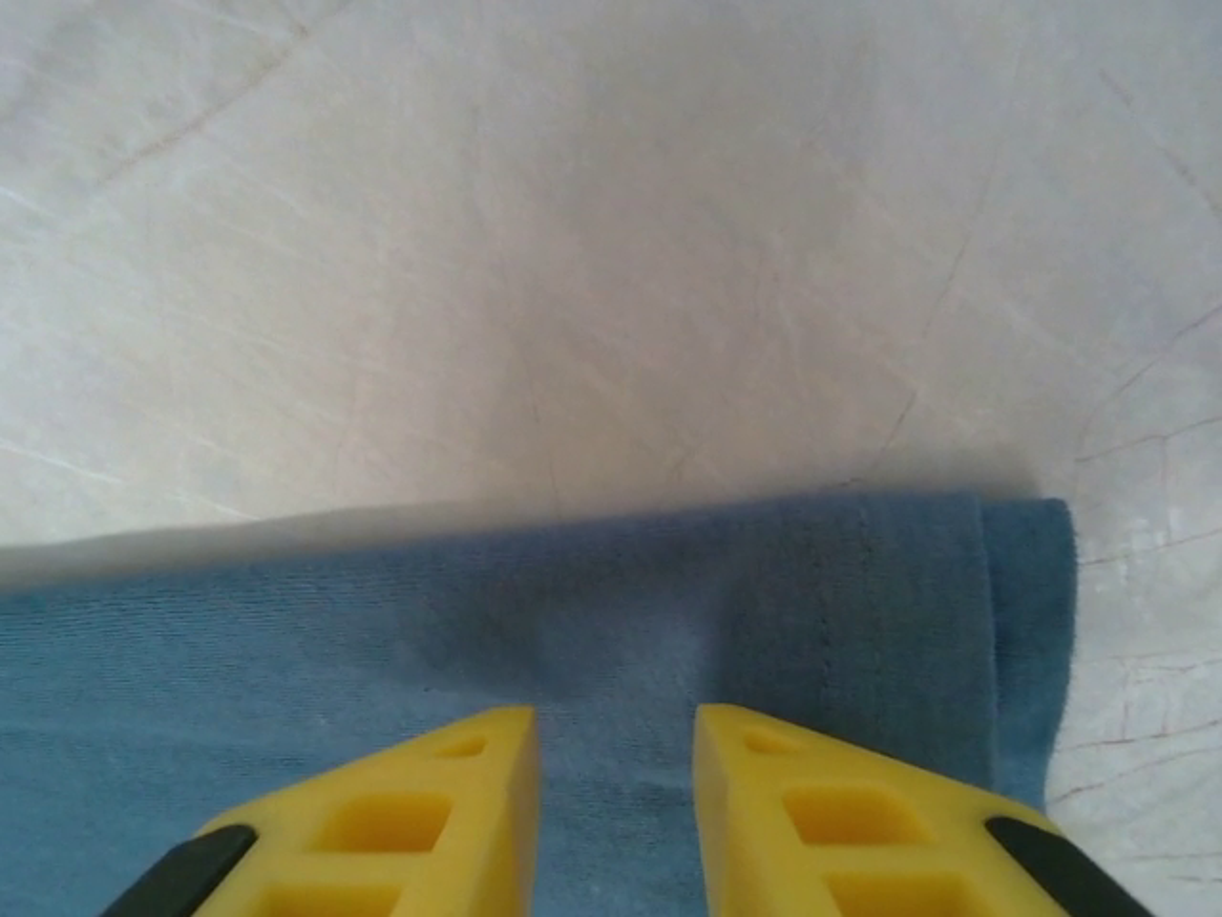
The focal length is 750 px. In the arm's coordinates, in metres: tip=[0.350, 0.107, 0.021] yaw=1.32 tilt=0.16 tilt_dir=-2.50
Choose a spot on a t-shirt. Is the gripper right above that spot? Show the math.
T-shirt: pixel (573, 595)
Where the gripper would land: (618, 715)
Gap right in the picture: about -0.005 m
Gap up in the picture: about 0.018 m
Picture right, in the arm's axes = (cos(yaw), sin(yaw)) = (cos(1.32), sin(1.32)) = (0.248, 0.969)
Picture up, in the arm's axes = (-sin(yaw), cos(yaw)) = (-0.969, 0.248)
Move = gap right * picture right + gap up * picture up = -0.005 * (0.248, 0.969) + 0.018 * (-0.969, 0.248) = (-0.019, 0.000) m
Goal = tip + move = (0.350, 0.107) + (-0.019, 0.000) = (0.331, 0.107) m
Length of the move = sqrt((-0.019)^2 + 0.000^2) = 0.019 m
Lined up (within 0.02 m)? 0.019 < 0.02, so yes
